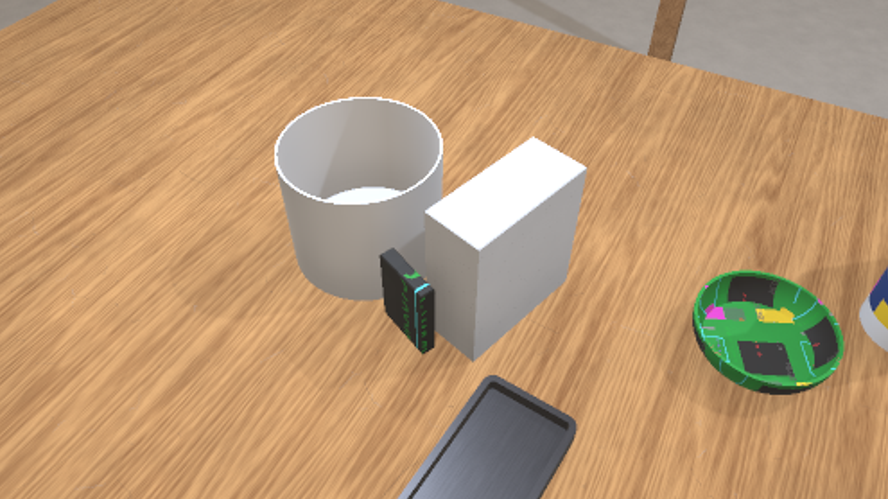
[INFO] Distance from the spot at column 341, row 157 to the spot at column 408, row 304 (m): 0.137
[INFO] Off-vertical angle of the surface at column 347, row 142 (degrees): 0
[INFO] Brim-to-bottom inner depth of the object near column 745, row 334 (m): 0.020
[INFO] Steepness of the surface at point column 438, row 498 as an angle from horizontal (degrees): 0
